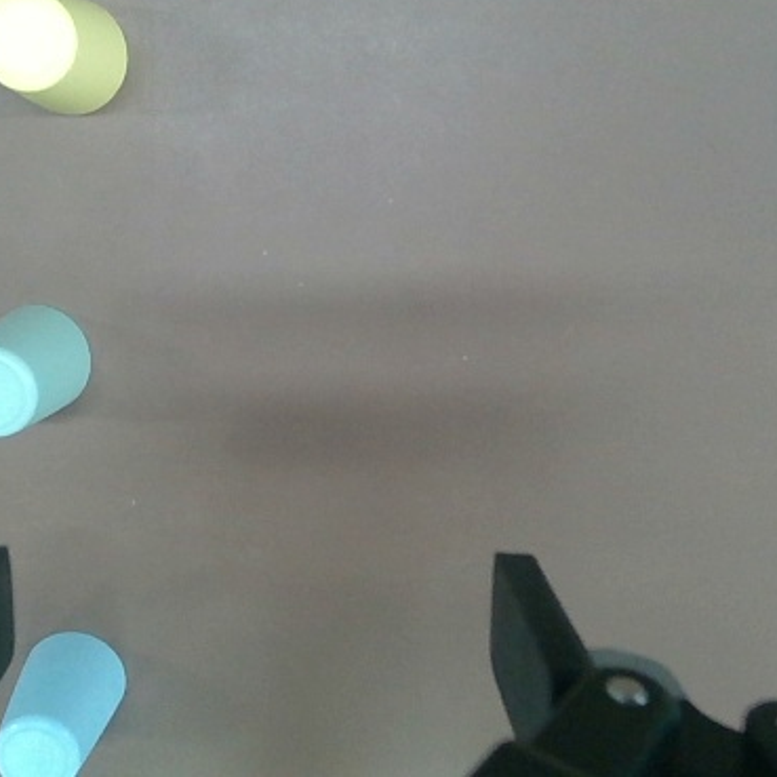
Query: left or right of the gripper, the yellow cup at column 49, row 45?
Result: left
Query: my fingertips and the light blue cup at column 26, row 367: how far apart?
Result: approx. 356 millimetres
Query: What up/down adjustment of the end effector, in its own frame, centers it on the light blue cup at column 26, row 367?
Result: down: 32 millimetres
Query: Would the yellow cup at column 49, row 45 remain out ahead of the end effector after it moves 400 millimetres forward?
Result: no
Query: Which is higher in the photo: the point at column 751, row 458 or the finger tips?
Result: the point at column 751, row 458
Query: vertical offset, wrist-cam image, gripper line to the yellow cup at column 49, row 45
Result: up: 153 millimetres
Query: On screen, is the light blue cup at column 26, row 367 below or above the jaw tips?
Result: above
